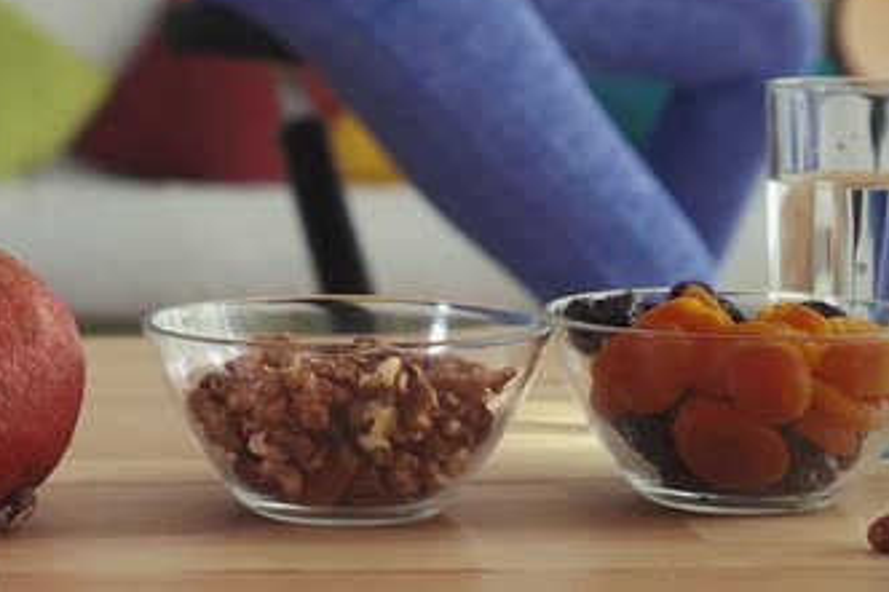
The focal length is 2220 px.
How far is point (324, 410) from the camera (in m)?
0.783
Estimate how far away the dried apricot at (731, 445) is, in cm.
80.3
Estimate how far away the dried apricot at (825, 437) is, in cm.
80.8
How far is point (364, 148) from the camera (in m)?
4.227
